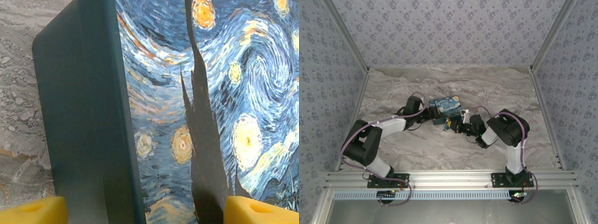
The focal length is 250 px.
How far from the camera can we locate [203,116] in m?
0.087

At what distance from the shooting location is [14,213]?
0.074 m

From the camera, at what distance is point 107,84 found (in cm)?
6.7

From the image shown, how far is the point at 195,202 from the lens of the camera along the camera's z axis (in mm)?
82

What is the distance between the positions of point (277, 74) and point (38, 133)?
4.78 inches

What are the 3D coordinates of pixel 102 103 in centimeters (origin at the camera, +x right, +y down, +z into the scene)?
(-1.3, -0.2, 7.0)

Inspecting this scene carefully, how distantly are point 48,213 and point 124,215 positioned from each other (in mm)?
26

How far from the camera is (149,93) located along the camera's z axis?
7.1 cm

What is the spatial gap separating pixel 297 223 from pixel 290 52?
96 mm

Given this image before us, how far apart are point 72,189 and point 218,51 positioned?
79mm

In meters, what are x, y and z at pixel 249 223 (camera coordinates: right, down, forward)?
(0.029, 0.032, 0.073)

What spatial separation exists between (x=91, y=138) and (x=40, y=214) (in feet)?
0.089

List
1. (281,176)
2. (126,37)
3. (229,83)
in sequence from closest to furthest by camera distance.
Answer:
(126,37) → (229,83) → (281,176)

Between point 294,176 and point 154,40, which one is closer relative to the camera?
point 154,40

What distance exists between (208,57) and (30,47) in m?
0.085

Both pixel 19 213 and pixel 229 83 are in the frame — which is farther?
pixel 229 83

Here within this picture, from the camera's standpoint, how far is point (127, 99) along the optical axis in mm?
66

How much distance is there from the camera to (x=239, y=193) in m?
0.101

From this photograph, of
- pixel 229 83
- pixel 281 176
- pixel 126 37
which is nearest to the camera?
pixel 126 37

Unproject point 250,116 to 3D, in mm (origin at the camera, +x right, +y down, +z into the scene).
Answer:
(43, 2, 109)

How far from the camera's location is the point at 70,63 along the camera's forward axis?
83 millimetres

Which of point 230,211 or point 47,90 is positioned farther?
point 47,90

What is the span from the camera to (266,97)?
4.65 inches
